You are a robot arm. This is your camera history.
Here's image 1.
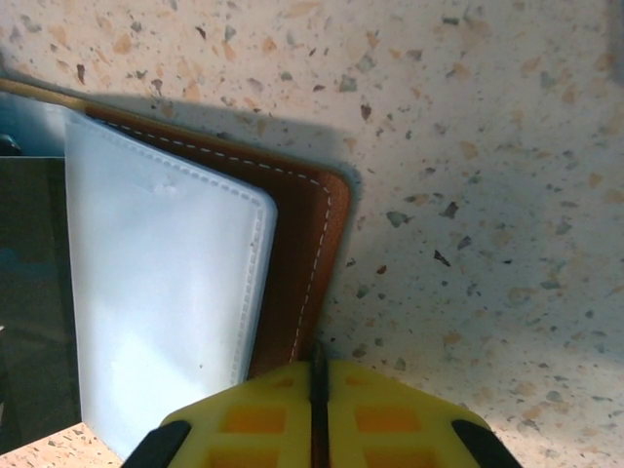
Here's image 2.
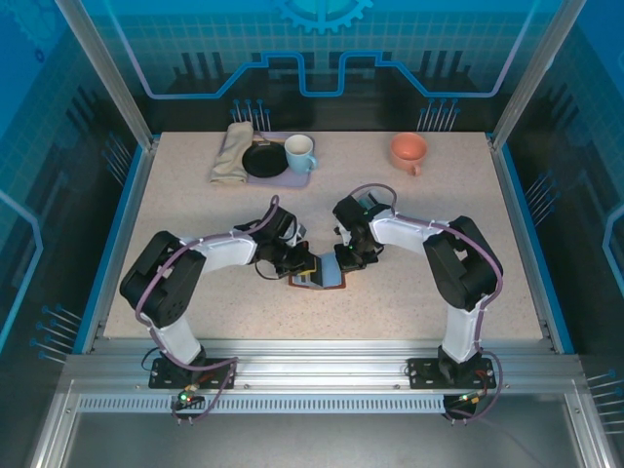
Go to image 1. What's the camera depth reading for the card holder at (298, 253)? It's 3.1 inches away.
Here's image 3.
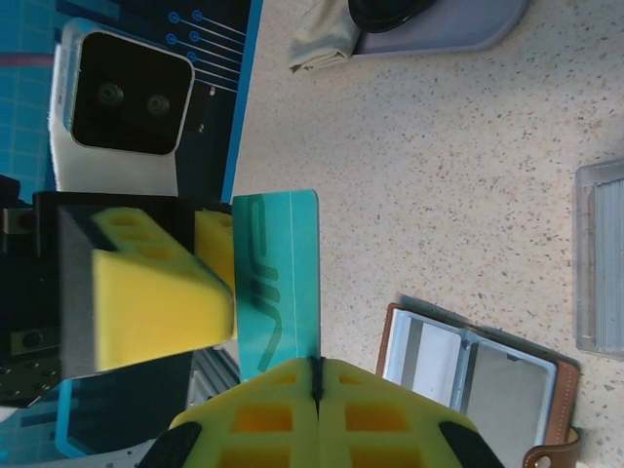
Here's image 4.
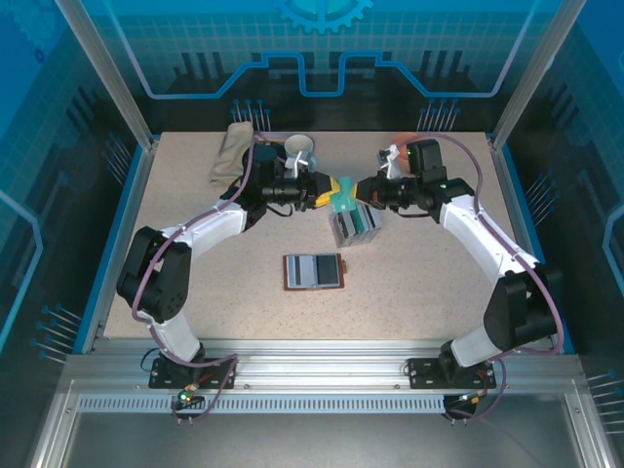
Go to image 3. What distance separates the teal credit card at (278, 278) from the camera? Roughly 4.1 inches.
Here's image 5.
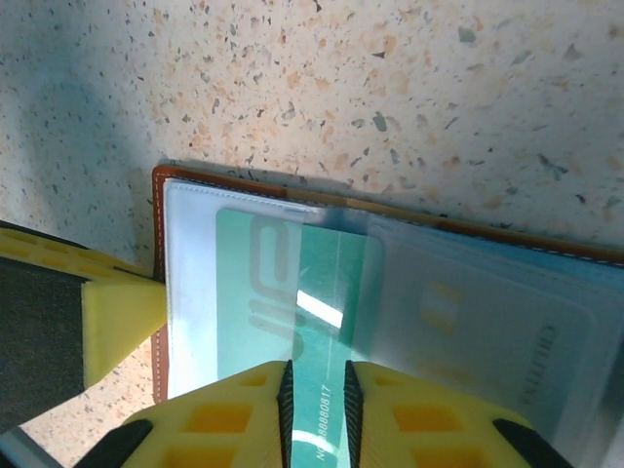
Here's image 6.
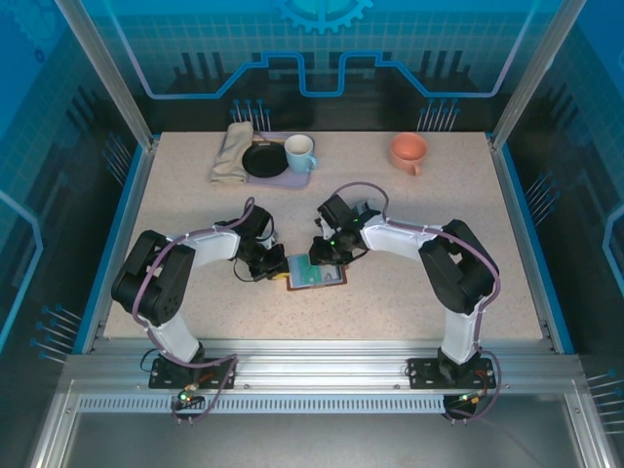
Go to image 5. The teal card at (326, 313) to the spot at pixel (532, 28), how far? 3.2 inches or so.
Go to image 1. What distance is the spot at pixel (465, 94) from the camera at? I'd say 2.5 inches.
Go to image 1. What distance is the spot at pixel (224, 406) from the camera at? The camera is 2.7 inches from the spot at pixel (224, 406).
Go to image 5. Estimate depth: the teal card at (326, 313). About 4.3 inches.
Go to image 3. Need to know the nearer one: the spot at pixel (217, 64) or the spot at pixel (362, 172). That would be the spot at pixel (362, 172).
